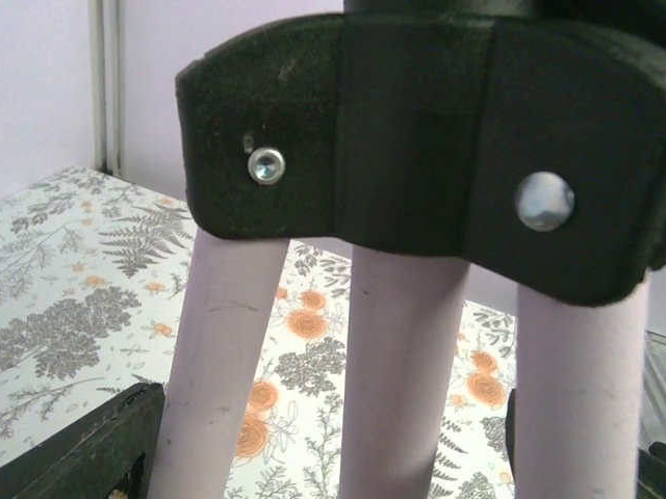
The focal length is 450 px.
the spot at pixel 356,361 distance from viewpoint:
7.9cm
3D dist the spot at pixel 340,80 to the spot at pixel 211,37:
57.1cm
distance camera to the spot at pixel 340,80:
5.7cm
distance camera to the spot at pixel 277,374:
41.4cm
